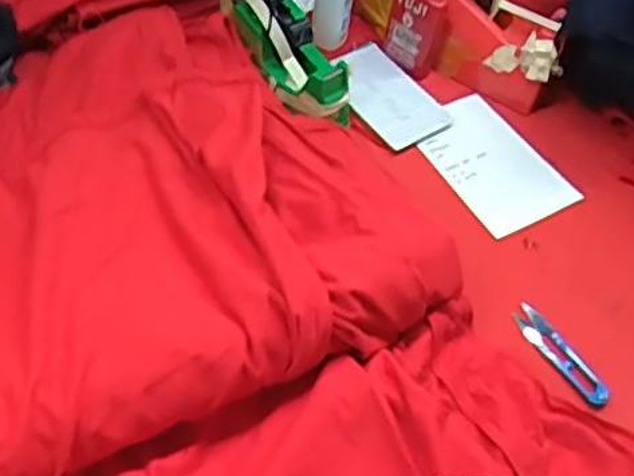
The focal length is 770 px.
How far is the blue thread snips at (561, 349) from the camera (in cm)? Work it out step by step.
Edge pixels: (519, 313), (607, 405)
Actual size ≈ 10.8 cm
Size in pixels = √((607 - 519)² + (405 - 313)²) = 127 px
Distance = focal length · actual size / size in pixels = 770 · 10.8 / 127 = 65.5 cm
